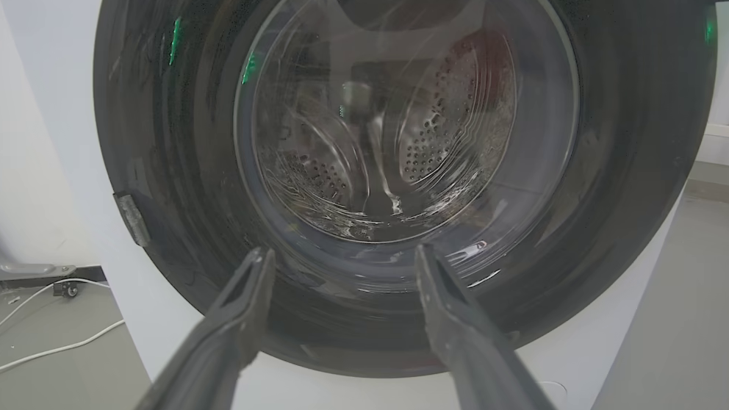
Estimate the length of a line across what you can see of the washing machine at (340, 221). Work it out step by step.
True size ~ 55.6 cm
Endpoints: (85, 221), (670, 221)
Size in the image = 670 - 85 = 585 px
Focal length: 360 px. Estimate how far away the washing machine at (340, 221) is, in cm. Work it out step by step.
Depth = focal length * true size / size in the image = 360 * 55.6 / 585 = 34.2 cm
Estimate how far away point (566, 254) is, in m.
0.358
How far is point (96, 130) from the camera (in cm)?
27.4
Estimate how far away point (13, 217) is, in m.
0.924
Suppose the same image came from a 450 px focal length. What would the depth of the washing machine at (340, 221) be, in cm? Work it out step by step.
Depth = focal length * true size / size in the image = 450 * 55.6 / 585 = 42.8 cm
